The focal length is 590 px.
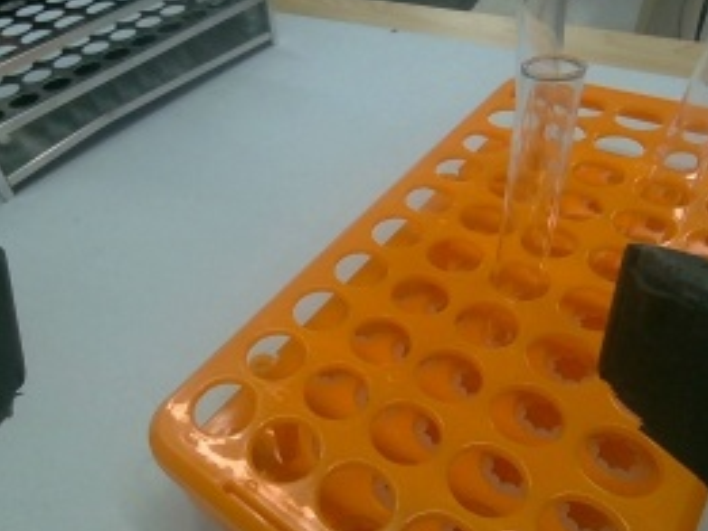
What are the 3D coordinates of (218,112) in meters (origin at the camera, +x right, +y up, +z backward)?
(-0.091, 0.102, -0.386)

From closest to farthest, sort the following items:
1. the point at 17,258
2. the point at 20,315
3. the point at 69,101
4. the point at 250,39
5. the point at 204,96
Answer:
the point at 20,315
the point at 17,258
the point at 69,101
the point at 204,96
the point at 250,39

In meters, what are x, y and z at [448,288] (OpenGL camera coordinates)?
(0.029, -0.007, -0.193)

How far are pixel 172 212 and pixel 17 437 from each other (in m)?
0.14

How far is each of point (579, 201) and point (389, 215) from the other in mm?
68

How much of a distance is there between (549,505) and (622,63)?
15.26 inches

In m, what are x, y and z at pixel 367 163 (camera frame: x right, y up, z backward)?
(0.006, 0.057, -0.333)

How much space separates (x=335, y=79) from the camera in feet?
1.34

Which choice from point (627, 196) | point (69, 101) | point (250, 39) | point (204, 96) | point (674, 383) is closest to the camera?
point (674, 383)

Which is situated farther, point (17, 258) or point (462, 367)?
point (17, 258)

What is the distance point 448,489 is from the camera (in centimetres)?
14.6

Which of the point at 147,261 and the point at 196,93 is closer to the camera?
the point at 147,261

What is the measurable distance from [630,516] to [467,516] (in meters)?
0.04

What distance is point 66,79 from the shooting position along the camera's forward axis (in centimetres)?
33.6

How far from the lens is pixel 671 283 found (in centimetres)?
7.9

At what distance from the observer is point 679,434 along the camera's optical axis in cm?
8.2

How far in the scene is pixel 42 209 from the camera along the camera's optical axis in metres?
0.32

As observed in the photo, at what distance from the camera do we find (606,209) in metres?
0.22

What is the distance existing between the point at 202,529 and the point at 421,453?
0.267ft

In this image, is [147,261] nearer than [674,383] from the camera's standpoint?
No

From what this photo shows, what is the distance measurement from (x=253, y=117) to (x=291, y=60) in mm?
82

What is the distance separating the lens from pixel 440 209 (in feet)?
0.74

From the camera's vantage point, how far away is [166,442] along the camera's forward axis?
15.5cm
